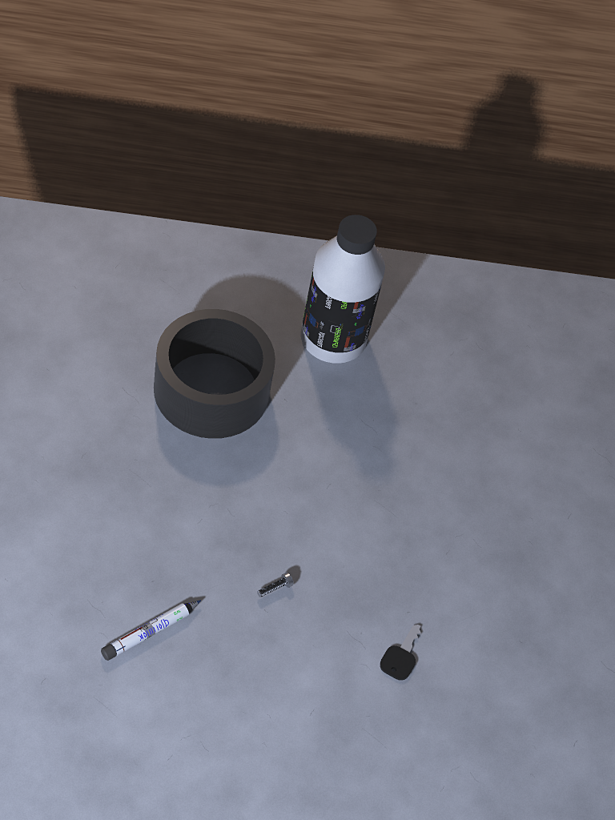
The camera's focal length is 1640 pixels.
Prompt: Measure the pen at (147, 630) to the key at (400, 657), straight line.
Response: 0.6 feet

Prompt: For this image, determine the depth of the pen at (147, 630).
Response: 4.0 feet

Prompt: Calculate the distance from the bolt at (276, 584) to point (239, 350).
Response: 0.7 feet

